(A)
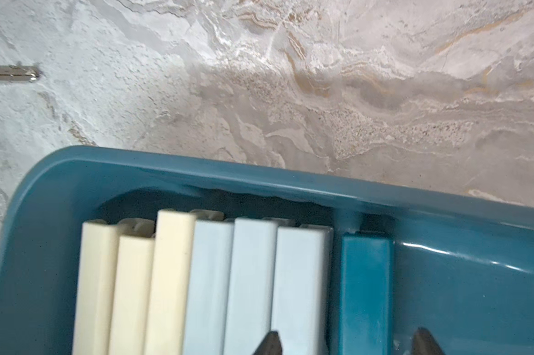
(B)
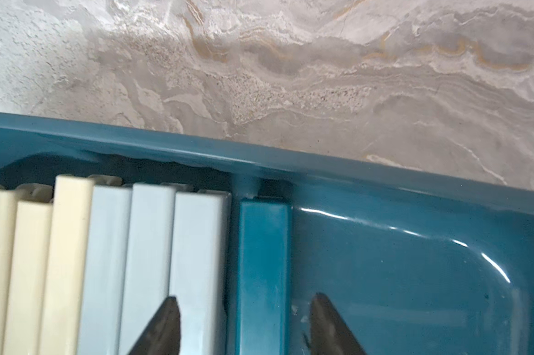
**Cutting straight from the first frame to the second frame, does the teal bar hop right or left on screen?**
left

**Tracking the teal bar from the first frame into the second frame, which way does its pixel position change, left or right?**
left

